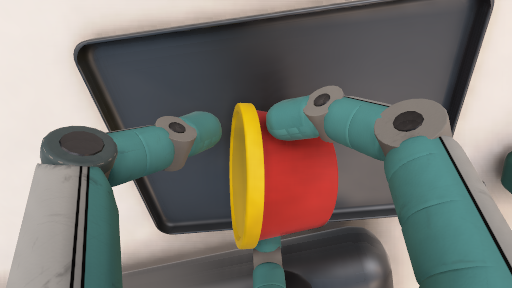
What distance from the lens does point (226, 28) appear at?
180 millimetres

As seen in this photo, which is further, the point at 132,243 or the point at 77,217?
the point at 132,243

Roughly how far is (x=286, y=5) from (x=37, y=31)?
7.07 inches

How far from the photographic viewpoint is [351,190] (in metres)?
0.259

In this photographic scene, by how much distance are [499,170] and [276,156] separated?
250 millimetres

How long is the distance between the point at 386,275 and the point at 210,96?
0.227 metres

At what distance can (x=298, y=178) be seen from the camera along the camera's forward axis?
0.139 meters

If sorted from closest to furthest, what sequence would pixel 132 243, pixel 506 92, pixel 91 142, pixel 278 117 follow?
pixel 91 142 < pixel 278 117 < pixel 506 92 < pixel 132 243

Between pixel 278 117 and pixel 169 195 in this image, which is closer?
pixel 278 117

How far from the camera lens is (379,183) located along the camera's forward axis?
0.832 feet

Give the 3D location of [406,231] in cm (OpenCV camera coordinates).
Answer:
(4.0, 2.4, 6.9)

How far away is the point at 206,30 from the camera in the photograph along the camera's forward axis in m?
0.181

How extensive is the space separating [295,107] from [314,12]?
78 mm

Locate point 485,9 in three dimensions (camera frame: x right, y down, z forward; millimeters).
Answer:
(146, -86, 164)

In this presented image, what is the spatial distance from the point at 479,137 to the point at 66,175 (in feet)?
0.973

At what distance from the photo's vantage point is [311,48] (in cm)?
18.7

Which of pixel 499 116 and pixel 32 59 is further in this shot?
pixel 499 116

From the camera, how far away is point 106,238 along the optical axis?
6.9 centimetres

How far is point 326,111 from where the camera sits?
0.112 m

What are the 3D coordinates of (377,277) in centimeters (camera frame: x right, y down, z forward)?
(11.0, 12.1, 23.4)

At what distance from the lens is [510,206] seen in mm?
272

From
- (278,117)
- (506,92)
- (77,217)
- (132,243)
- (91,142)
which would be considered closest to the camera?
(77,217)
